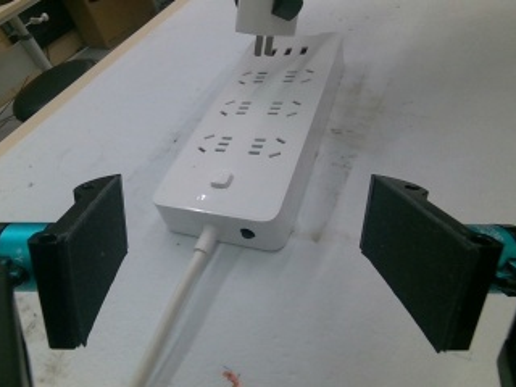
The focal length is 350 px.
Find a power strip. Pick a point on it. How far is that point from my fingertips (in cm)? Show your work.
Where the fingertips would meet: at (244, 213), depth: about 11.2 cm
Power strip: at (234, 181), depth: about 21.6 cm
Forward = object depth - fingertip depth = 21.6 - 11.2 = 10.4 cm
Right of the fingertips: about 0.4 cm
Down from the fingertips: about -1.3 cm
Total distance = sqrt(forward^2 + right^2 + down^2) = sqrt(10.4^2 + 0.4^2 + (-1.3)^2) = 10.5 cm
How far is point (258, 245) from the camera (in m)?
0.208
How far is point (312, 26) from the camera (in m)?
0.393
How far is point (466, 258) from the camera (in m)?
0.068
